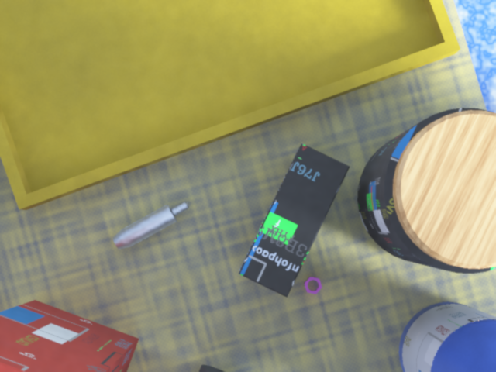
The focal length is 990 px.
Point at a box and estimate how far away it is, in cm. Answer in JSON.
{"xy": [294, 220], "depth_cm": 53.4}
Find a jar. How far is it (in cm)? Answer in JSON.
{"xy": [435, 192], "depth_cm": 45.7}
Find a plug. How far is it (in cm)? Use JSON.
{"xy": [148, 225], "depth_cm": 59.9}
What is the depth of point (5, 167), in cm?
59.4
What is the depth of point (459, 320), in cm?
51.5
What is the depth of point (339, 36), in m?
0.611
